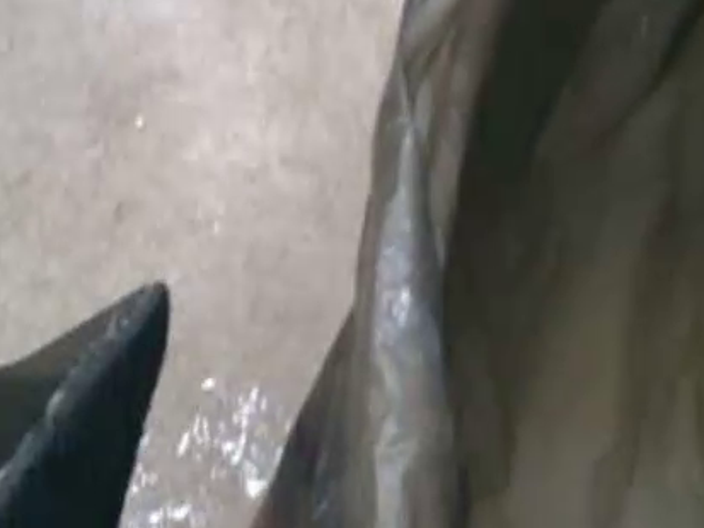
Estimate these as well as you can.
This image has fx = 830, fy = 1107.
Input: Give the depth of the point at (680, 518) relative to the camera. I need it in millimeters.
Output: 299 mm.
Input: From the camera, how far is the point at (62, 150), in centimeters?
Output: 38.7 cm.
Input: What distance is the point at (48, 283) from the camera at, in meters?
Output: 0.362 m.
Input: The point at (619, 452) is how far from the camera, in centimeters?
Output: 28.2 cm.
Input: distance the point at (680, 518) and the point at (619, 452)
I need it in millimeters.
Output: 40 mm.
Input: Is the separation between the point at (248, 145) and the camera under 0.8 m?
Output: Yes.
